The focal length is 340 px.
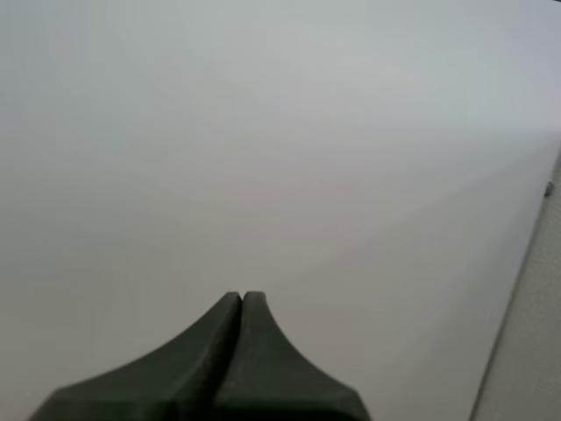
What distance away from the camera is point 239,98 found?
1.298ft

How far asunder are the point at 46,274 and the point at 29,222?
0.067 meters

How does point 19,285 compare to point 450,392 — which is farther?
point 450,392

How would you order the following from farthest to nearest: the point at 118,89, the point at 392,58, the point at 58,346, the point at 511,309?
the point at 511,309 > the point at 58,346 > the point at 392,58 > the point at 118,89

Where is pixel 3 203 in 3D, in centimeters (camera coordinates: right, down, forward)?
(-32.5, -1.2, 39.1)

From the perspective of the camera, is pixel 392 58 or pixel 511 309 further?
pixel 511 309

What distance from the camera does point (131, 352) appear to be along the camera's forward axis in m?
0.444

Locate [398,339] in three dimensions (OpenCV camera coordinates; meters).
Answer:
(0.166, 0.181, 0.485)

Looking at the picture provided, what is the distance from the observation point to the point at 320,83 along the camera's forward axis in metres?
0.403

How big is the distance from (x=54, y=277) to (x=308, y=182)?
335mm

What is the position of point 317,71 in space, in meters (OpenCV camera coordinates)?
(0.041, -0.168, 0.399)

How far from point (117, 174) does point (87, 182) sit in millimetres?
37

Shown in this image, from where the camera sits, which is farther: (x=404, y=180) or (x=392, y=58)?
(x=404, y=180)

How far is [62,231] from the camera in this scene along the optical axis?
1.325 ft

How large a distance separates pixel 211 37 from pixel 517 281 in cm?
52.6

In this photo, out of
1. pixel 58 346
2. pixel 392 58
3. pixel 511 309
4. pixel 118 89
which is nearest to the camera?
pixel 118 89

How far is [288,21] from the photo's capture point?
384 mm

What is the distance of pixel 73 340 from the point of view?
1.420ft

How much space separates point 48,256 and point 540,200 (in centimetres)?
64.9

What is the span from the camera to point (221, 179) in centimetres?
41.2

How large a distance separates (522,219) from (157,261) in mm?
500

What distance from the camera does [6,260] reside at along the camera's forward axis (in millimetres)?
404

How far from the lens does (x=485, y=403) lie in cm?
51.2
